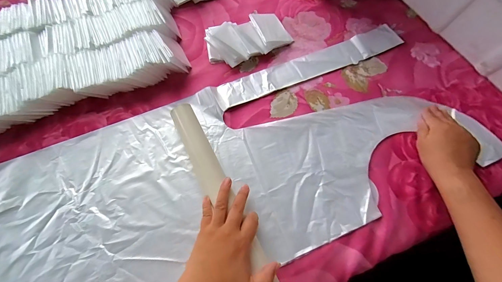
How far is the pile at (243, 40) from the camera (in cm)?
53.1
